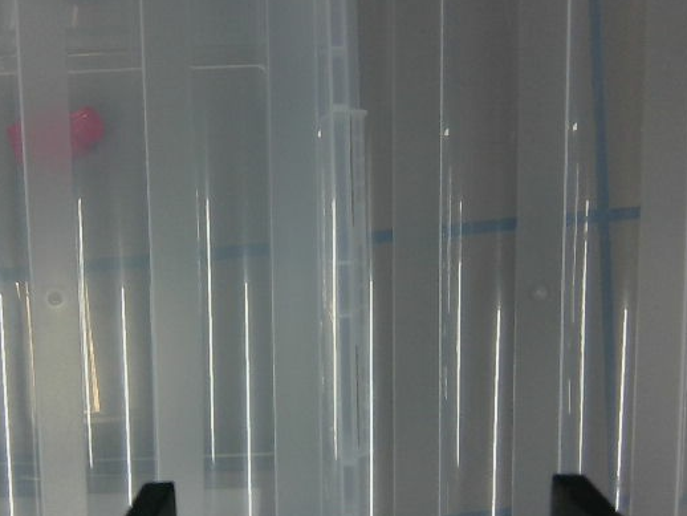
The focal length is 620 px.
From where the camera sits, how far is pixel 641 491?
1.080 feet

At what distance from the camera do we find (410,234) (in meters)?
0.314

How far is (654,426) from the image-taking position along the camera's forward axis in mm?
327

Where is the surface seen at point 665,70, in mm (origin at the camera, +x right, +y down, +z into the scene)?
(159, -93, 315)

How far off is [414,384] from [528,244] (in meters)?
0.091

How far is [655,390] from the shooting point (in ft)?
1.068

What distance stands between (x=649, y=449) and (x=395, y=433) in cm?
13.3

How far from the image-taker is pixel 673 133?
1.039 feet

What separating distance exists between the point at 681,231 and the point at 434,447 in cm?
16.7

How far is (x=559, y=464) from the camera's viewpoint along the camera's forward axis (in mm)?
326

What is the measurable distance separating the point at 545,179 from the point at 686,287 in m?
0.091

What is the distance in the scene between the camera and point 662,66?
12.39 inches

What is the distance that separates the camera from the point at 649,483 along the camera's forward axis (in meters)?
0.329

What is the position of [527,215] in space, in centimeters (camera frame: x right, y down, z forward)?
(9.2, -2.1, 31.6)

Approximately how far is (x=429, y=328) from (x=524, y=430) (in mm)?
74

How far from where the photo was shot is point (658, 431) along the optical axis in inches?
12.89

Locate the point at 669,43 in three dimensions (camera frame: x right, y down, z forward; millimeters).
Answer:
(161, -106, 314)
